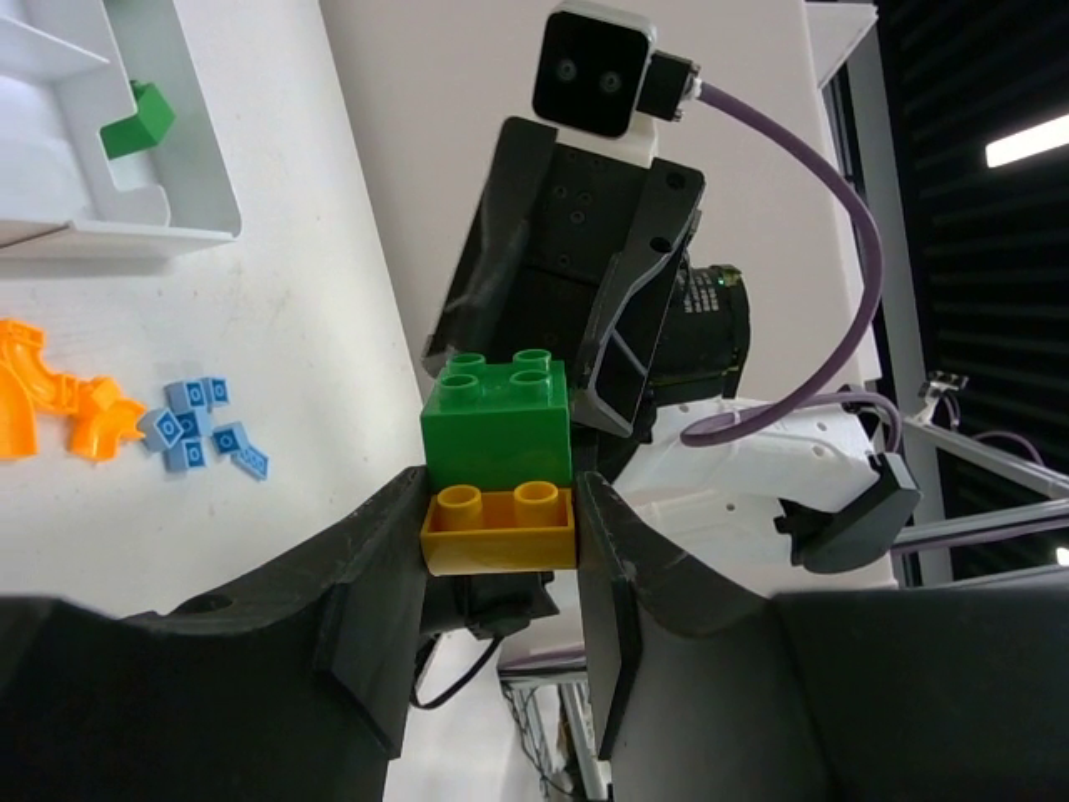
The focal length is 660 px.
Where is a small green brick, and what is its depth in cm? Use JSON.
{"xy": [131, 134], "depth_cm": 31.8}
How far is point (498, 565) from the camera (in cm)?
13.5
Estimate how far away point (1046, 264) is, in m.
2.81
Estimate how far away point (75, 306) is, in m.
0.29
